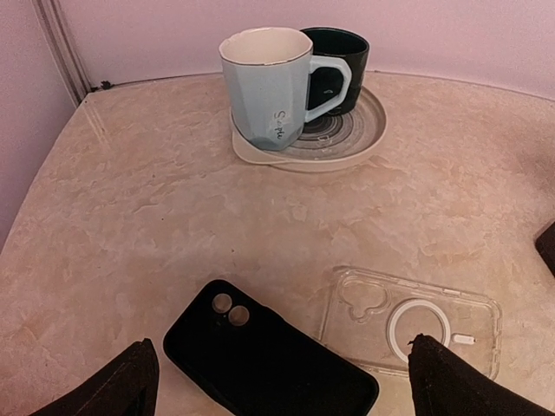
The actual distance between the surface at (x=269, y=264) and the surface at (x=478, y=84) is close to 51 cm.
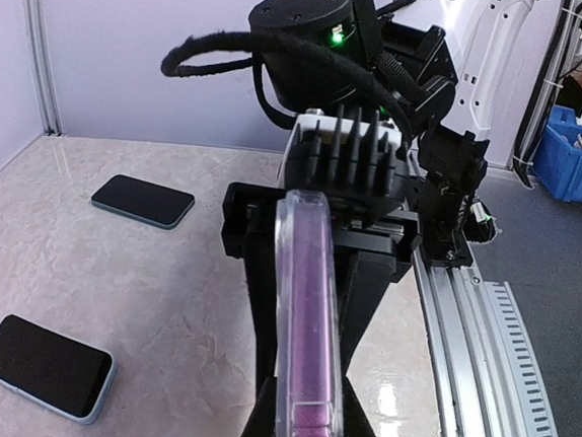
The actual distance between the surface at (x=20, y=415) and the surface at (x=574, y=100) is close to 163 cm.
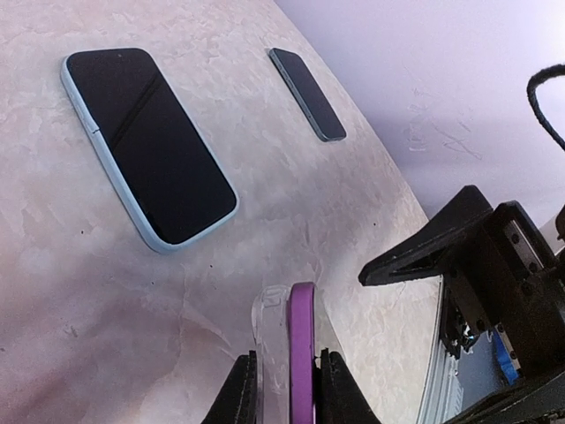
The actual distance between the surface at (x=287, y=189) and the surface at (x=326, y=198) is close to 6 cm.
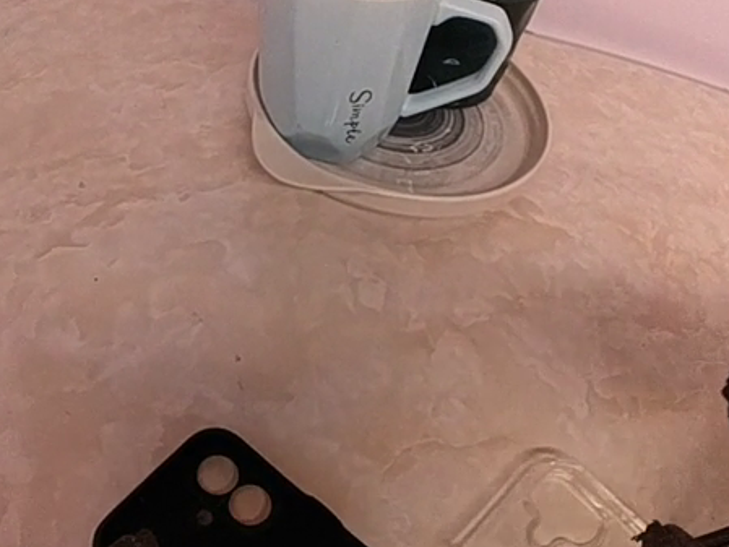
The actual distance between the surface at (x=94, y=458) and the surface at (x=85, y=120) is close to 20 cm.
